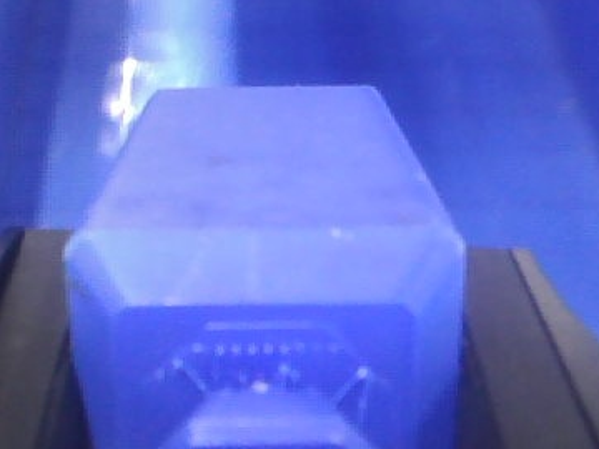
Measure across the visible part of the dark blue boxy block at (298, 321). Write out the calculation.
Real span ≈ 4.0 cm
Edges: (74, 321), (458, 321)
Apparent span = 458 − 74 = 384 px
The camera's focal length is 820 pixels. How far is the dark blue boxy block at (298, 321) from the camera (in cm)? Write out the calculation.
Distance from the camera = focal length × real span / apparent span = 820 × 4.0 / 384 = 8.5 cm
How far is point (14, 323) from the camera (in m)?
0.100
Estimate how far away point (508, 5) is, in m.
0.505
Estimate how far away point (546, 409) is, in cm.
8.1
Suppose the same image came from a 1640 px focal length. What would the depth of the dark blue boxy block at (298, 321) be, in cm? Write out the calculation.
Distance from the camera = focal length × real span / apparent span = 1640 × 4.0 / 384 = 17.1 cm
